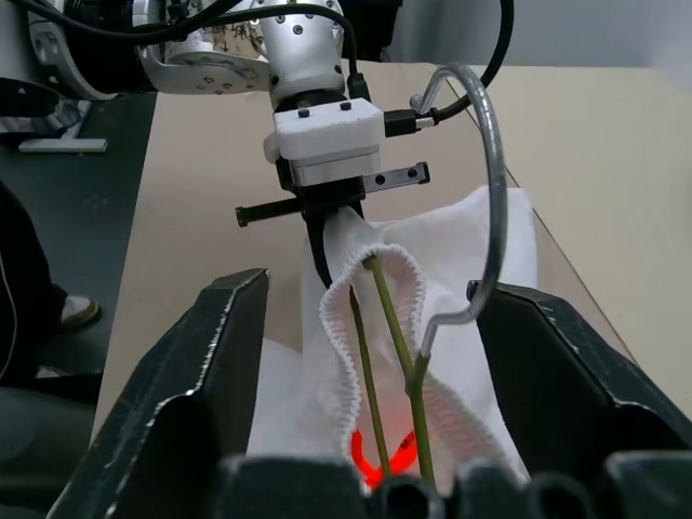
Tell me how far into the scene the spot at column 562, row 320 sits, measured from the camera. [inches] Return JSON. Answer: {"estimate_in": 2.8}
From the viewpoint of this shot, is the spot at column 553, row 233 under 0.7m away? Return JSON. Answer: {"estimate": true}
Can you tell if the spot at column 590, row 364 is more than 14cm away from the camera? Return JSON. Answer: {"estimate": false}
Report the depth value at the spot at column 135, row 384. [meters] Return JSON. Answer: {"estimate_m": 0.060}
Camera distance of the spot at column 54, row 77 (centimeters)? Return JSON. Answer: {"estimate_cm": 25.8}
